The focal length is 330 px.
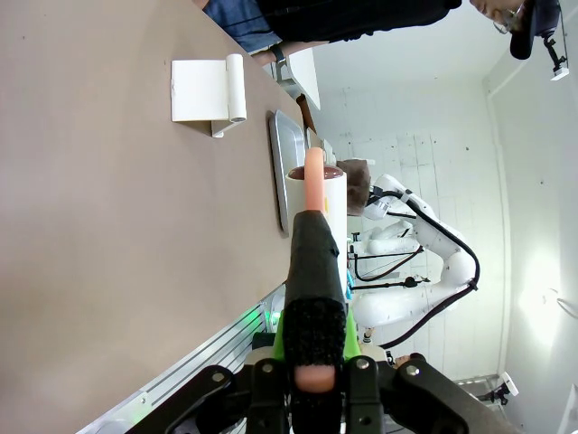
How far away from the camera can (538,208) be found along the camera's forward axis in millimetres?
2380

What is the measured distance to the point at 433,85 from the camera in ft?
11.08

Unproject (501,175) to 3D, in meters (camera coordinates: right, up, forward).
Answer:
(2.402, 0.520, 3.149)

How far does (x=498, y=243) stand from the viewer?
3236 mm

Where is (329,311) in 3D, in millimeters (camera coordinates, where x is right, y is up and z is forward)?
(13, -28, 100)

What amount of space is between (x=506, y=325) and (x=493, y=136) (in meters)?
2.24

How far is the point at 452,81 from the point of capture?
329.6 cm

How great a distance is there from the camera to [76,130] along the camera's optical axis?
0.913ft

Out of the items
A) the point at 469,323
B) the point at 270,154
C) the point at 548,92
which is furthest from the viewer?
the point at 469,323

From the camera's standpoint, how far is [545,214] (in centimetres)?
226.8

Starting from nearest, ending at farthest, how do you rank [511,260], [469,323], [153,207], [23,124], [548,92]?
[23,124] → [153,207] → [548,92] → [511,260] → [469,323]

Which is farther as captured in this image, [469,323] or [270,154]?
[469,323]

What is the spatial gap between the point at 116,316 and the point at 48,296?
0.09 meters

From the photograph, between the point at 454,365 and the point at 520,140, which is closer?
the point at 520,140

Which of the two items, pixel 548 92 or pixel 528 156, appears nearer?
pixel 548 92

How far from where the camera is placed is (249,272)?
66.4cm

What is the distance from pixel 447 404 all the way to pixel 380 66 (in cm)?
372.2

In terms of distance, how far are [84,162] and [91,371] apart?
0.21m

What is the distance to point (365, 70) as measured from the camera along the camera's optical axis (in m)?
3.32

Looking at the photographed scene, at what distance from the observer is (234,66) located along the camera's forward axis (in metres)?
0.46

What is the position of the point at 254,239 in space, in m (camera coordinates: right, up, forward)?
(-0.075, -0.037, 0.707)

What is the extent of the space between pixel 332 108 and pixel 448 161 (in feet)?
4.97

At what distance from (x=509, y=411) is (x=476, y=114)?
351.2cm
